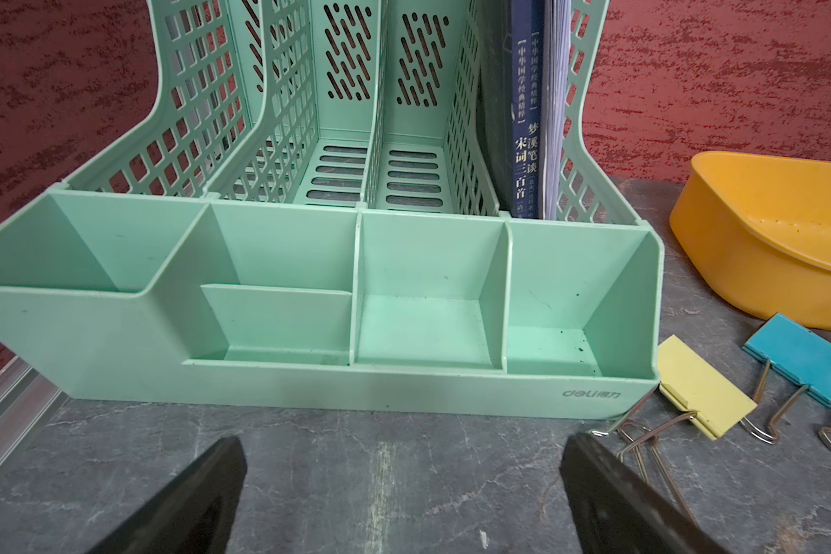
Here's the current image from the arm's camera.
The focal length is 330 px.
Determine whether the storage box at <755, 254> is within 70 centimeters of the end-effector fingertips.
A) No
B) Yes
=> B
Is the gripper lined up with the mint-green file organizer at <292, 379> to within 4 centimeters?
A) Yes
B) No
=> B
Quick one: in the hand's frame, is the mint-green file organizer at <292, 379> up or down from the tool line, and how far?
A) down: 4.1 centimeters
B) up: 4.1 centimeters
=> A
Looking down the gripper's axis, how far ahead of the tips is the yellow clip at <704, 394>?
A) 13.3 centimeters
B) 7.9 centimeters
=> B
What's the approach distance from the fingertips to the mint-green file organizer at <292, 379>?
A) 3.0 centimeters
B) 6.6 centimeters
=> B
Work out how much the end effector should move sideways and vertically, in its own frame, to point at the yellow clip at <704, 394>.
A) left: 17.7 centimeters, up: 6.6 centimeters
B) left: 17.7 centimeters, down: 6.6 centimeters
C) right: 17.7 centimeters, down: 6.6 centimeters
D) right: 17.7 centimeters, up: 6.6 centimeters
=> C
